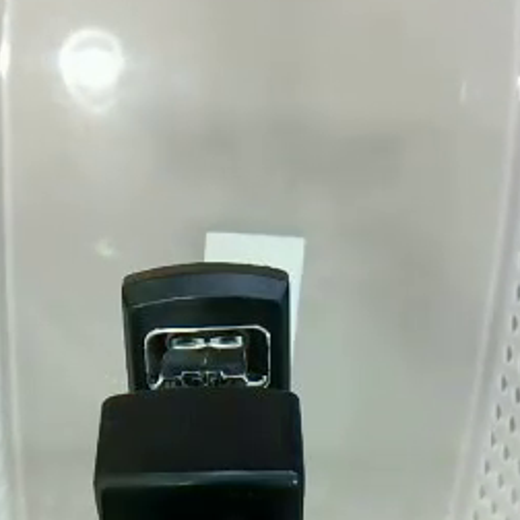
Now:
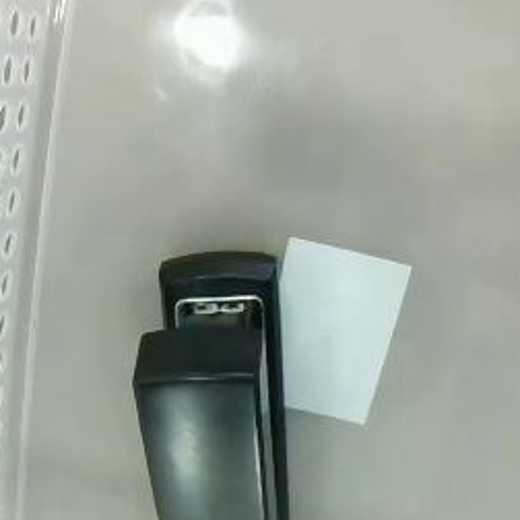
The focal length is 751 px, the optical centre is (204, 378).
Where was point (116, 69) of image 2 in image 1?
[49, 122]
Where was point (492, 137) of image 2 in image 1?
[350, 126]
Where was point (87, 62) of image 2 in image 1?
[25, 120]
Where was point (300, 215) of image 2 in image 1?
[211, 213]
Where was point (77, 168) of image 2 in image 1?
[29, 205]
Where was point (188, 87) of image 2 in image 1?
[108, 128]
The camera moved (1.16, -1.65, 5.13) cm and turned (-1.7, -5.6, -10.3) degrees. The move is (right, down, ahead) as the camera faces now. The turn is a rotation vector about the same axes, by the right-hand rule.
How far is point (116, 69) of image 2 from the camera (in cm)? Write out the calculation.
Same point in image 1: (49, 122)
Lens distortion: too large to triangulate
Estimated depth: about 19.2 cm
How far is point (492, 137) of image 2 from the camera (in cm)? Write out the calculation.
Same point in image 1: (350, 126)
Lens distortion: too large to triangulate
Estimated depth: about 18.6 cm
